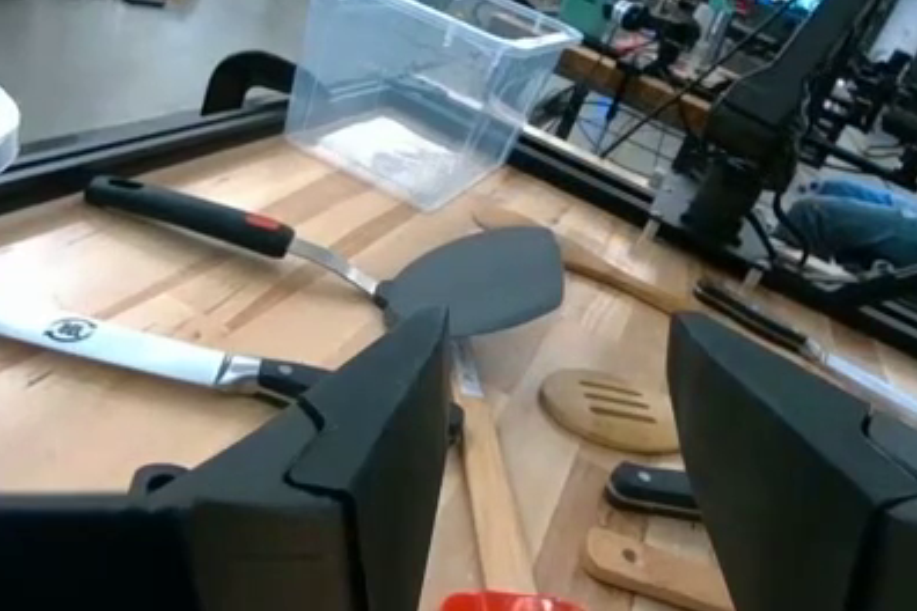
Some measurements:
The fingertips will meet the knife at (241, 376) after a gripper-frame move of 5 inches to the left, 5 inches down and 7 inches forward.
